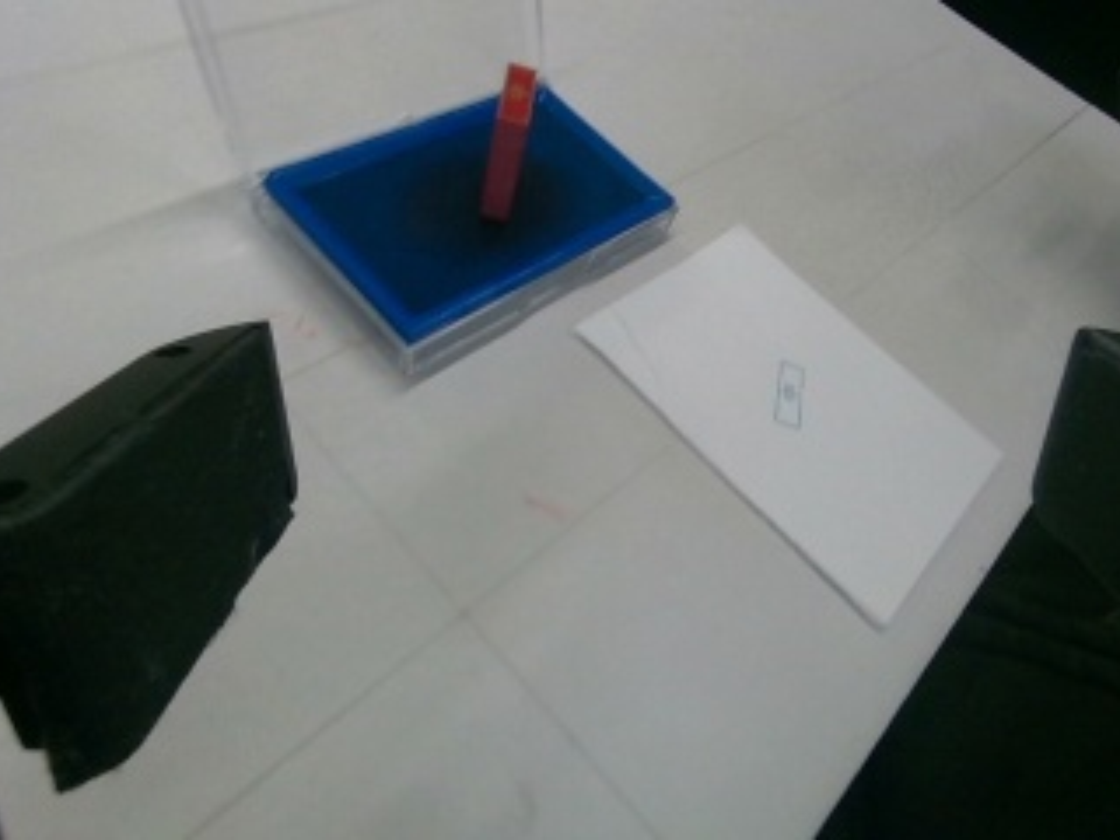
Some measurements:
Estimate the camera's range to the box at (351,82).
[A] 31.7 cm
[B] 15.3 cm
[A]
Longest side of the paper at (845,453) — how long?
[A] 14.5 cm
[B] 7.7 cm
[A]
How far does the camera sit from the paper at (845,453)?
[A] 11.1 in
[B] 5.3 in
[A]
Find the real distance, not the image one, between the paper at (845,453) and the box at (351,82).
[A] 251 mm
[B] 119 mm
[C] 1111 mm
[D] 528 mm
[A]
